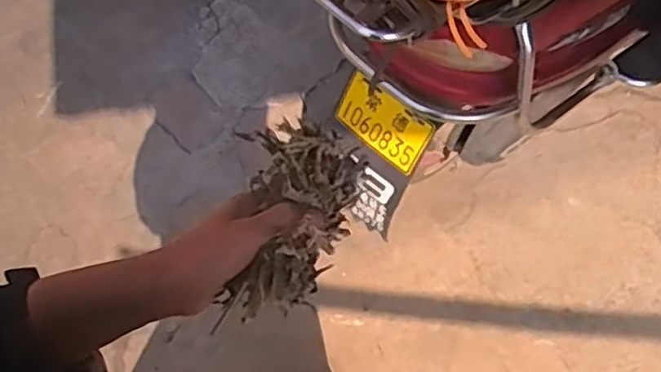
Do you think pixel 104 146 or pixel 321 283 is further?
pixel 104 146

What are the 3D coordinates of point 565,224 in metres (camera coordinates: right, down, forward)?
(0.554, 0.091, 1.533)

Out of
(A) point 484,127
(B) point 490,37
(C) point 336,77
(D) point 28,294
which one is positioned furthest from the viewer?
(C) point 336,77

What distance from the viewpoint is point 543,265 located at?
1.490 meters

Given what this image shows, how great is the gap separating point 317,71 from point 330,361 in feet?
2.426

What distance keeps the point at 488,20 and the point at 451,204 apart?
0.670 meters

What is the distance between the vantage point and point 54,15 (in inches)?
66.40

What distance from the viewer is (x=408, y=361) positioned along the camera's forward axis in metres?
1.392

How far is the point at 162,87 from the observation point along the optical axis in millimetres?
1670

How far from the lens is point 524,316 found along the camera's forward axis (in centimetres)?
143.8

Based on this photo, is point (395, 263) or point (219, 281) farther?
point (395, 263)

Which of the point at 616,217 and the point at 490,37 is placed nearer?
the point at 490,37

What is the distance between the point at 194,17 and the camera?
1.745m

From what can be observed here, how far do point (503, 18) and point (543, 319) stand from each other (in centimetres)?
75.3

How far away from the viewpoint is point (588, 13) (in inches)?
43.56

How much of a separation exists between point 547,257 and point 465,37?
2.461ft

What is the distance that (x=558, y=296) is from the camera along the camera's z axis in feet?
4.776

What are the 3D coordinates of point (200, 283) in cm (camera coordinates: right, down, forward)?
(-9.2, 6.9, 45.7)

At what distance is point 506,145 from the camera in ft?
4.389

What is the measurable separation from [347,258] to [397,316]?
17.4cm

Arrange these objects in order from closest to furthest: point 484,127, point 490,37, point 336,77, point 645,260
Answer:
point 490,37 → point 484,127 → point 645,260 → point 336,77

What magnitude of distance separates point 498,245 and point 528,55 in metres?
0.610

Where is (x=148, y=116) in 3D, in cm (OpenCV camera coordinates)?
(-45.5, -17.4, 161.9)
